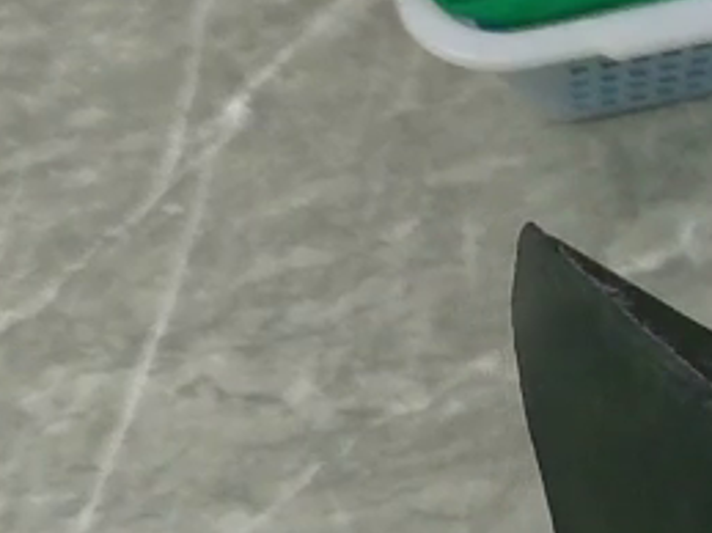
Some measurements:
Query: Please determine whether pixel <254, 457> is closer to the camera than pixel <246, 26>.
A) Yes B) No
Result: A)
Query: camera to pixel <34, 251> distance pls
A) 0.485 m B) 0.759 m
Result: A)
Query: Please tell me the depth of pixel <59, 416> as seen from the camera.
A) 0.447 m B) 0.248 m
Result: A)
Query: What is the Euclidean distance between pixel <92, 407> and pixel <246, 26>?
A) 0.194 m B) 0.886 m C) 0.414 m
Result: A)
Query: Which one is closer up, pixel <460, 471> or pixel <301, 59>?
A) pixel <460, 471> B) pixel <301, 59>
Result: A)
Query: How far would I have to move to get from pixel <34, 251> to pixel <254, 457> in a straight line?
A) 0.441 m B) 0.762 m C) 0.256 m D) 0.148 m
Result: D)
